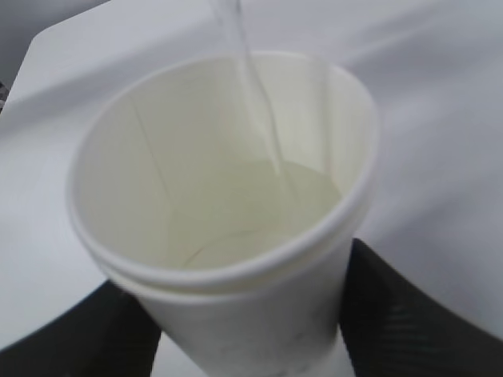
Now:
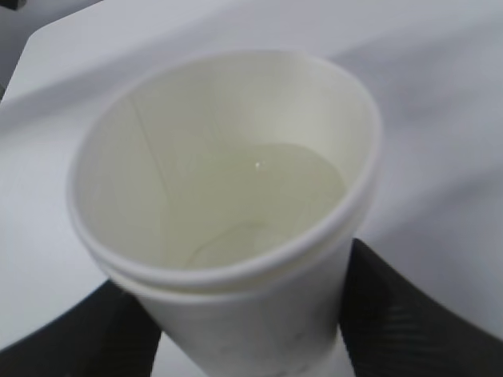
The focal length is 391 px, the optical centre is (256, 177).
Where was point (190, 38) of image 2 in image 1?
[191, 41]
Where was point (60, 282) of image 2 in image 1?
[61, 282]
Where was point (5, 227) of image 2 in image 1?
[7, 228]
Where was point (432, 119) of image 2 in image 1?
[431, 121]
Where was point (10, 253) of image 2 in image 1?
[12, 254]
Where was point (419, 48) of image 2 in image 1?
[418, 51]
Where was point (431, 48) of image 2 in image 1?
[430, 51]
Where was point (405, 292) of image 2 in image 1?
on the gripper
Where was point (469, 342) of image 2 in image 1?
on the gripper
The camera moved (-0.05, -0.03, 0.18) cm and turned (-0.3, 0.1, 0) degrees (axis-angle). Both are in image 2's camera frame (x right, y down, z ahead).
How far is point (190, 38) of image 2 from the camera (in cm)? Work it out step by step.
In image 1: (191, 41)
Lens distortion: small
Corrected for the turn = (191, 41) rotated by (0.3, -0.1, 0) degrees = (190, 39)
Parallax in y = 39 - 38 = 1 px, too small to triangulate
Estimated depth ~ 43.1 cm
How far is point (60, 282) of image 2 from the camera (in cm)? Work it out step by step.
In image 1: (61, 282)
Lens distortion: small
Corrected for the turn = (61, 282) rotated by (0.3, -0.1, 0) degrees = (60, 280)
Parallax in y = 280 - 282 = -2 px, too small to triangulate
Estimated depth ~ 24.0 cm
